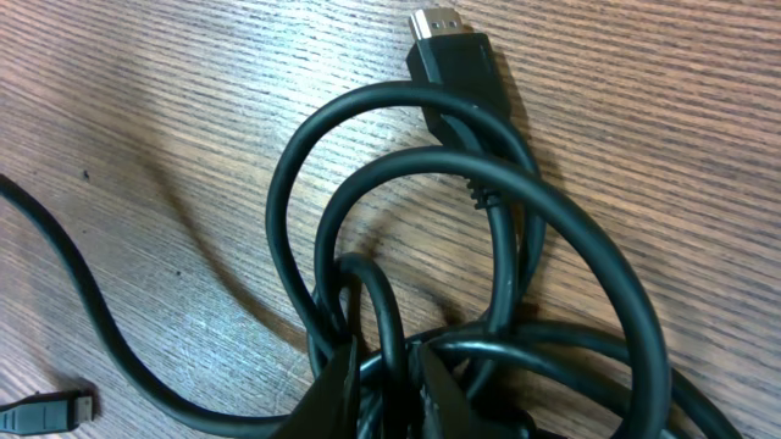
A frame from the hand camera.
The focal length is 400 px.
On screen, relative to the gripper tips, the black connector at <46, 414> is lower.
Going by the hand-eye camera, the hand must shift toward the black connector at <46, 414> down.
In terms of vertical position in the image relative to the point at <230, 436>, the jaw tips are further up.
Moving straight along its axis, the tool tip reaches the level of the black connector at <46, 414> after 37 millimeters.
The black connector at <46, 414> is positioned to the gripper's left.
